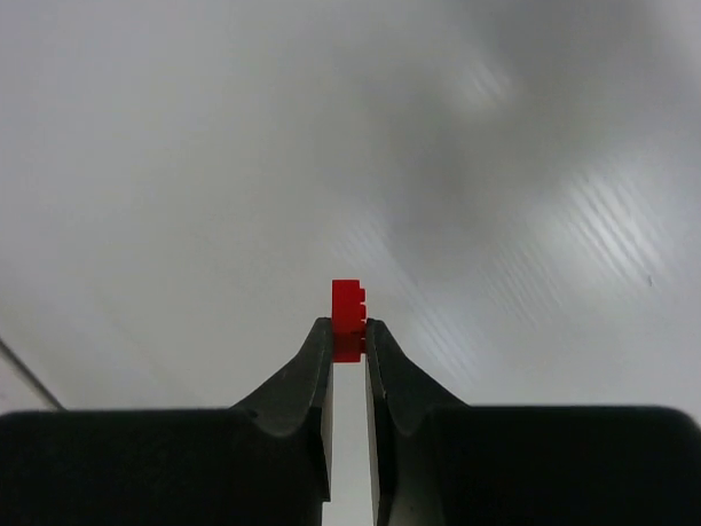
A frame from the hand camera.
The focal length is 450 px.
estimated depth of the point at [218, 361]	30 centimetres.
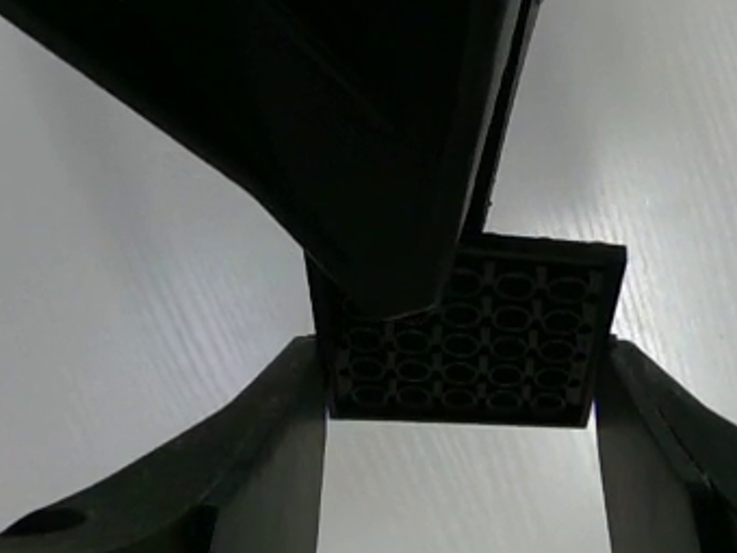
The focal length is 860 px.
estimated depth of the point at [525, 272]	12 centimetres.
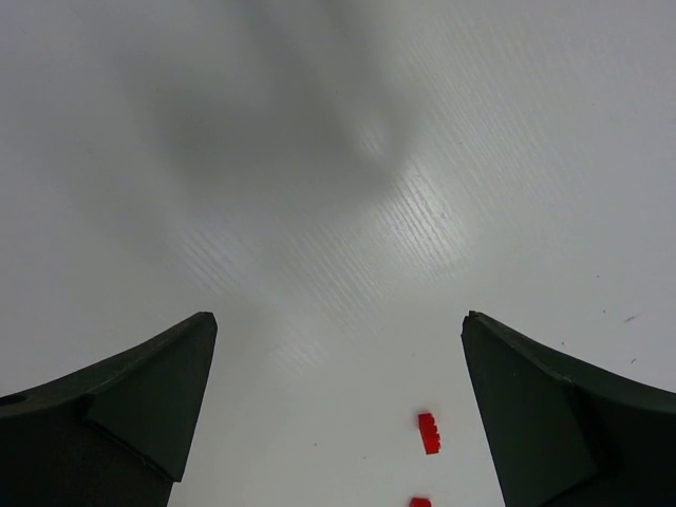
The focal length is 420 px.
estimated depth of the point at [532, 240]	26 centimetres.
